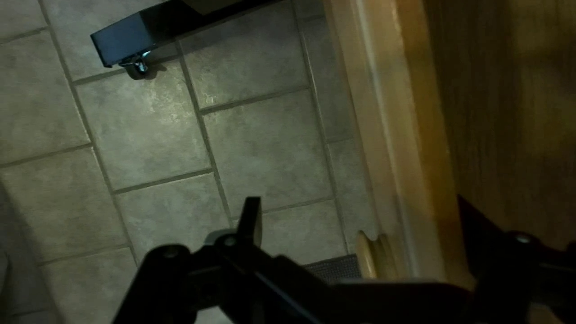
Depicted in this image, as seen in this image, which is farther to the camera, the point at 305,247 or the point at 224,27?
the point at 305,247

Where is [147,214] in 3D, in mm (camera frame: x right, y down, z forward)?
(-422, 149, 978)

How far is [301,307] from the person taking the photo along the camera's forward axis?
3.10 inches

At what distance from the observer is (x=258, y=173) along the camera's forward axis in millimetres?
939

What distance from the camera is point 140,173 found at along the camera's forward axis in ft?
3.115

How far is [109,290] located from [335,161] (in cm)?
80.9

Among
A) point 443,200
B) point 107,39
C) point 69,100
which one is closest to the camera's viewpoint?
point 443,200

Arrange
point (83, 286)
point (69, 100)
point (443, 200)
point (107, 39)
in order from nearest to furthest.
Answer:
1. point (443, 200)
2. point (107, 39)
3. point (69, 100)
4. point (83, 286)

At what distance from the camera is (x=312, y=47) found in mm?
851

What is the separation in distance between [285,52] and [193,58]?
0.803ft

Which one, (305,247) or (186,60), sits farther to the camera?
(305,247)

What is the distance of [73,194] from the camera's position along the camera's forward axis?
97.0 centimetres

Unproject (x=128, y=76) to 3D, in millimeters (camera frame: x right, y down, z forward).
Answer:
(-436, -238, 890)

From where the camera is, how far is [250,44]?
2.814 feet

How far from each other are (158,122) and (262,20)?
39.3 cm

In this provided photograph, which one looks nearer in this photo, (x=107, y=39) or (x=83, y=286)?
(x=107, y=39)

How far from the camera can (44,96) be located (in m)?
0.909

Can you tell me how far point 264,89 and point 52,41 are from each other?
22.63 inches

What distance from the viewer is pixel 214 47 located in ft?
2.835

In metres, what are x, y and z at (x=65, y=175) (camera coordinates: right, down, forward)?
(-0.652, 0.032, 0.957)

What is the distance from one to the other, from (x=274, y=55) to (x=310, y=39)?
100 millimetres

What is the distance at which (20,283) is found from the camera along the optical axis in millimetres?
1037

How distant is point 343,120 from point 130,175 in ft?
2.050
